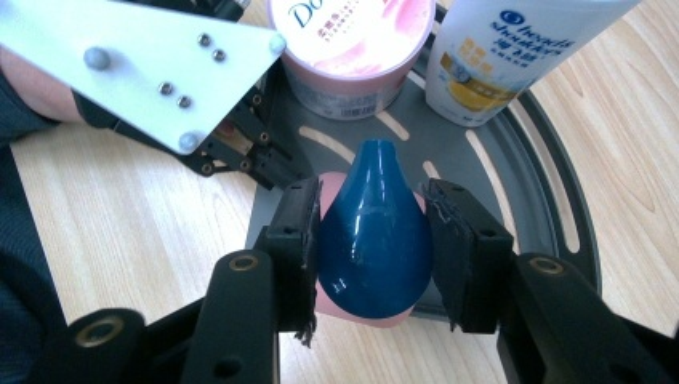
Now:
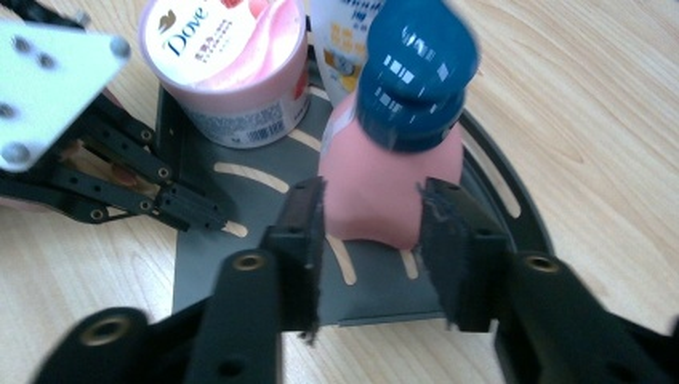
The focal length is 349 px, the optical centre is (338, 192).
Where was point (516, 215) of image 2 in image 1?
[575, 248]
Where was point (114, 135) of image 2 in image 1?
hidden
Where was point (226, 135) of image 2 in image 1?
[321, 106]
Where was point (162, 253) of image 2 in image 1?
[240, 199]
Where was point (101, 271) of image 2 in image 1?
[185, 203]
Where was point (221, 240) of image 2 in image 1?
hidden
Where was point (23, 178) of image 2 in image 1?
hidden
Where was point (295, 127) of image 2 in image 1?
[384, 109]
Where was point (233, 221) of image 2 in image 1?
hidden
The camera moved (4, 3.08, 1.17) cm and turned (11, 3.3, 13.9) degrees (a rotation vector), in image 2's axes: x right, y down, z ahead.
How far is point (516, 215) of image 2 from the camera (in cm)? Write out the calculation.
In image 1: (575, 248)
Lens distortion: small
Without the rotation = (575, 248) rotated by (-11, -3.3, -13.9) degrees = (568, 258)
Shift in x = 568 − 516 = 52 px
Pixels from centre = 568 − 338 = 230 px
Depth = (focal length × move right − pixels from centre × move ahead) ÷ shift = (349 × 4 − 230 × 1.17) ÷ 52 = (1396 − 269.1) ÷ 52 = 1126.9 ÷ 52 = 21.7 cm
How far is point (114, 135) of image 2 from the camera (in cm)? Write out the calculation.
In image 1: hidden, so can't triangulate
Depth by eye ≈ 17.6 cm
